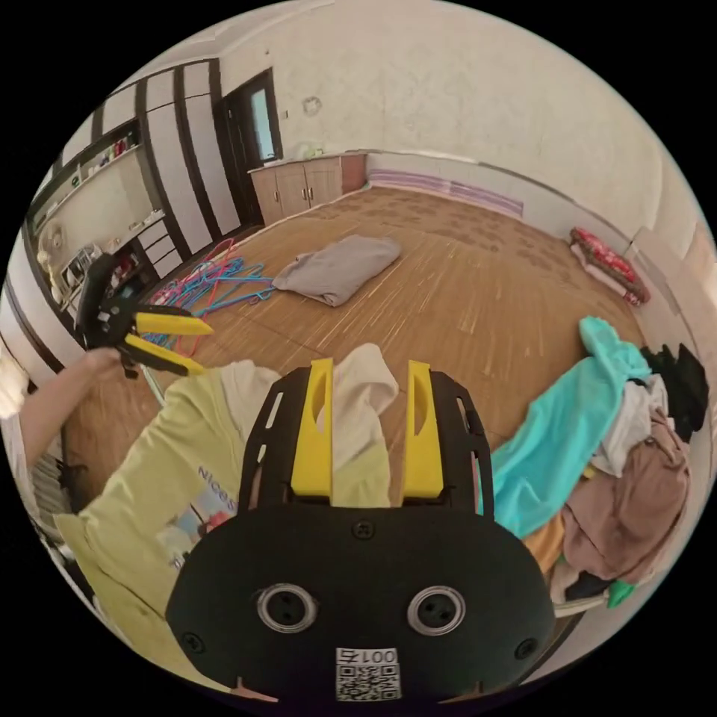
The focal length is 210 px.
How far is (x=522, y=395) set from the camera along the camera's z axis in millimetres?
373

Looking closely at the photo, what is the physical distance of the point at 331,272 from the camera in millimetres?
566

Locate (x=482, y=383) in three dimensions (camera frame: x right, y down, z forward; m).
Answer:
(0.252, 0.040, 0.396)

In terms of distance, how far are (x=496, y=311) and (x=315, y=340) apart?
508mm

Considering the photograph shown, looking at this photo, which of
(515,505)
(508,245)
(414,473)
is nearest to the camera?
(414,473)

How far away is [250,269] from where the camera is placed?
0.69 m

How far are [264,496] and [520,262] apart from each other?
44.67 inches

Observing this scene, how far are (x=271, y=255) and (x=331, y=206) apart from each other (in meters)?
0.80

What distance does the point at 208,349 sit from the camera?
18.63 inches

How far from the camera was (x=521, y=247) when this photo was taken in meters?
0.84

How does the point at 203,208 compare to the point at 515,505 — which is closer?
the point at 515,505

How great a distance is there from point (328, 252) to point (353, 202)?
3.204ft

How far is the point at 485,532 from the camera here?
40mm

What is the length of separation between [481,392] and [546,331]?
367 mm

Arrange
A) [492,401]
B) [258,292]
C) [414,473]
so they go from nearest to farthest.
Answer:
[414,473], [492,401], [258,292]

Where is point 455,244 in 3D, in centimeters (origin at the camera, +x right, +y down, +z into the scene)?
(41.8, -52.3, 78.5)

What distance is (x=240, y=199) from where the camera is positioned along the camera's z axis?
2337 mm

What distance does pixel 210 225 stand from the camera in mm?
2251

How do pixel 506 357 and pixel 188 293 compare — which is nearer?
pixel 506 357

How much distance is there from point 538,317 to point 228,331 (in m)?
0.93

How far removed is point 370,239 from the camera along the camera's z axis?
69.6 centimetres

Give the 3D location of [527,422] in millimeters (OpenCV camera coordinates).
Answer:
(315, 110, 315)

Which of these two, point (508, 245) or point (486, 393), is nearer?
point (486, 393)
